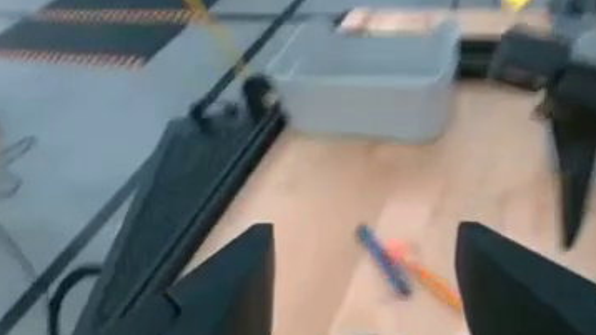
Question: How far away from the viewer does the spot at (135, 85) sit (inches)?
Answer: 103.8 in

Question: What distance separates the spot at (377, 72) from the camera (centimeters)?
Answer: 67.4 cm

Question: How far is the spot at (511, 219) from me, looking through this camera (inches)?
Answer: 18.4 in

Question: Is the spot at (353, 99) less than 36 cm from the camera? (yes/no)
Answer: no

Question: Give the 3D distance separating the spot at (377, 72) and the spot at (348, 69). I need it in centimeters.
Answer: 3.9 cm

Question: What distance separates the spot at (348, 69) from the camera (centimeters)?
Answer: 69.1 cm

